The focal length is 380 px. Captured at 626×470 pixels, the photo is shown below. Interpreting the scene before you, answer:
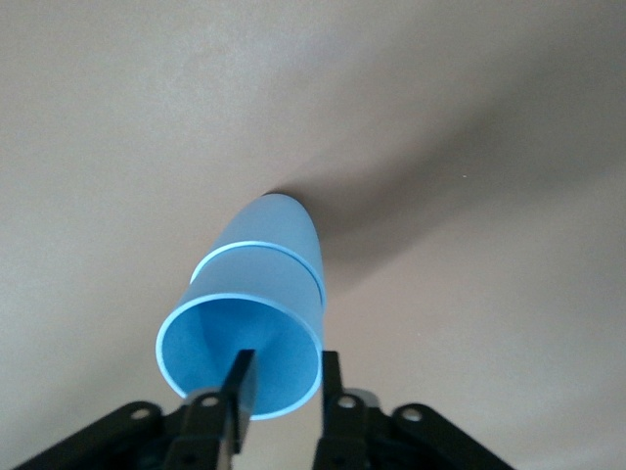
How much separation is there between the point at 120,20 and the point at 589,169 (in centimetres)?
34.5

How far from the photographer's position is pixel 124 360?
38.7cm

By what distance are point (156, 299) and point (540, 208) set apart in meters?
0.336

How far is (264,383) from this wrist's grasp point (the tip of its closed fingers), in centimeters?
3.0

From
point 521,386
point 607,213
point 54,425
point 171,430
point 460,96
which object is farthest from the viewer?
point 54,425

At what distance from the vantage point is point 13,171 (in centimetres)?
30.5

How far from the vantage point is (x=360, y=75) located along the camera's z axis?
10.12 inches

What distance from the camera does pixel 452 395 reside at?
0.376 meters

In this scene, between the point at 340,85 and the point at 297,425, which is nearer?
the point at 340,85

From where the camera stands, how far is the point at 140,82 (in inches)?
10.57

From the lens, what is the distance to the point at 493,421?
388mm

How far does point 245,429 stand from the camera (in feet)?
0.455

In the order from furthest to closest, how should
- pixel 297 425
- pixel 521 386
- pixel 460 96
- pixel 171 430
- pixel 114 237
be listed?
pixel 297 425, pixel 521 386, pixel 114 237, pixel 460 96, pixel 171 430

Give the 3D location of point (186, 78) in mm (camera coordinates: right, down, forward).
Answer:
(-91, -111, 265)

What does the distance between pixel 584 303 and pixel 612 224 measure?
73mm

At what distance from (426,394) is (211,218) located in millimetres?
270

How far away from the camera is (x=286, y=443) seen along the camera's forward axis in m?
0.425

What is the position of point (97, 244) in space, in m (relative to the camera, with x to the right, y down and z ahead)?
(-0.191, 0.007, 0.329)

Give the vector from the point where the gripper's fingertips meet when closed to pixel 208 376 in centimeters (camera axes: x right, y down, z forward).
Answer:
(-4.1, 0.8, 2.0)

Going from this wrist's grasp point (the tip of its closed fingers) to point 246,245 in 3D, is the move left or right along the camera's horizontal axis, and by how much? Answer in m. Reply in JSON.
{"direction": "left", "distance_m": 0.024}

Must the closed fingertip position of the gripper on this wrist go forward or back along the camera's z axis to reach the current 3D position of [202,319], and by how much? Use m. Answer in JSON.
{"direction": "forward", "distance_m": 0.037}

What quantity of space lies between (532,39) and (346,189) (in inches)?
6.12

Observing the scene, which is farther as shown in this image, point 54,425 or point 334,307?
point 54,425

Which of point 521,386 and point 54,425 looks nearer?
point 521,386

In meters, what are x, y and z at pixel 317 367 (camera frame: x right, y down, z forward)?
(0.001, 0.059, 0.170)

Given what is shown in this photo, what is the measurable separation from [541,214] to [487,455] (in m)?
0.248

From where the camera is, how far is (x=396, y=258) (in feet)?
1.033
